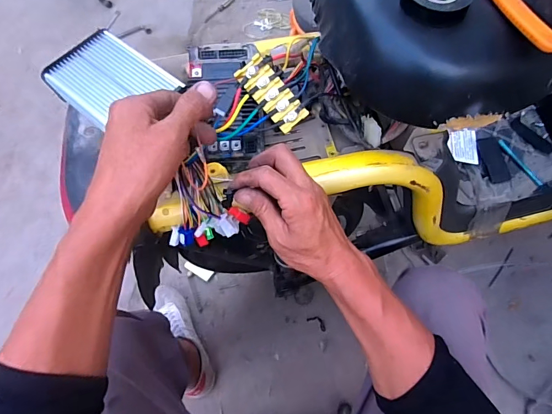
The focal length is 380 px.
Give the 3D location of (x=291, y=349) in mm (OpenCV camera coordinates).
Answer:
(41, 329, 910)

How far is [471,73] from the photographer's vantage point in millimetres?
310

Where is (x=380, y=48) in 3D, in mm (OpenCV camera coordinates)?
(97, -145, 334)

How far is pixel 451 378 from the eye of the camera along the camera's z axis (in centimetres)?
37.5

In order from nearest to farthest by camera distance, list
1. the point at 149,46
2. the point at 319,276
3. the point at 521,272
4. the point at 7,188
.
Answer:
the point at 319,276, the point at 521,272, the point at 7,188, the point at 149,46

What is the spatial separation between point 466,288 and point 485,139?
311mm

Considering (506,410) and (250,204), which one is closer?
(250,204)

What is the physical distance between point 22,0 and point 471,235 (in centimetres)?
177.5

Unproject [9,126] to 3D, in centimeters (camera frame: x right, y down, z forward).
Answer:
(-81.0, -25.2, 126.8)

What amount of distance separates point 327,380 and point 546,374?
0.466 meters

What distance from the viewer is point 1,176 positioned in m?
1.202

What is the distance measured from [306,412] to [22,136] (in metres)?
1.130

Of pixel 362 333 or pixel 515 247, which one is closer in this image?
pixel 362 333

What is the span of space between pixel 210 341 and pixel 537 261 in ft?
2.661

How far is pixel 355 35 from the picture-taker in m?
0.341

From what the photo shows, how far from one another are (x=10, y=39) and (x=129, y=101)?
1.427 metres

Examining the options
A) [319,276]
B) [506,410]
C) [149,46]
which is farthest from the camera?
[149,46]

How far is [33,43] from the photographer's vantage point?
1393 mm

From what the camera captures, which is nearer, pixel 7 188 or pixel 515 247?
pixel 515 247

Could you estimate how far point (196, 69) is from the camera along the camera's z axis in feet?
1.599

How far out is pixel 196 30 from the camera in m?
1.375

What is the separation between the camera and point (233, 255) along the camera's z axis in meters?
0.806

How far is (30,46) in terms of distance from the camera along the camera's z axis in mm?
1391
